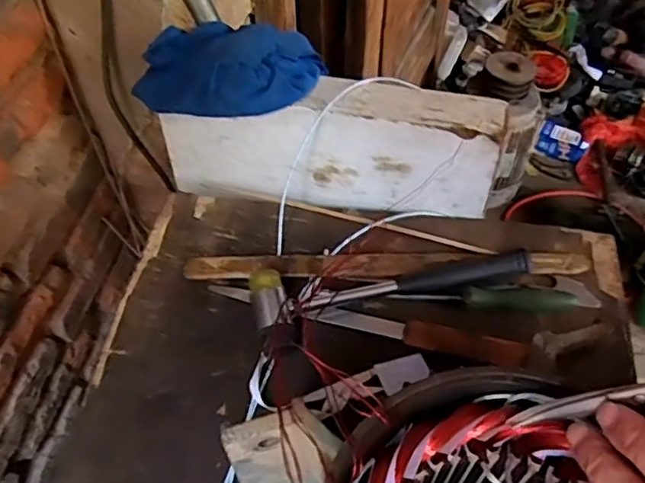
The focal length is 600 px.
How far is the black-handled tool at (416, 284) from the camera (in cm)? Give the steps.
Edge pixels: (303, 305), (530, 259)
Actual size parallel to the image plane ≈ 22.4 cm
Apparent size = √((530 - 303)² + (305 - 259)²) = 232 px
Distance = focal length × actual size / apparent size = 600 × 22.4 / 232 = 57.9 cm
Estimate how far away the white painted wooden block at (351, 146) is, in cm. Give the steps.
Edge pixels: (158, 119), (534, 143)
Actual size parallel to the image plane ≈ 40.7 cm
Apparent size = √((534 - 158)² + (143 - 119)²) = 377 px
Distance = focal length × actual size / apparent size = 600 × 40.7 / 377 = 64.8 cm
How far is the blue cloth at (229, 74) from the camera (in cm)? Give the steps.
Edge pixels: (145, 61), (327, 70)
Actual size parallel to the image plane ≈ 18.7 cm
Apparent size = √((327 - 145)² + (70 - 61)²) = 182 px
Distance = focal length × actual size / apparent size = 600 × 18.7 / 182 = 61.6 cm
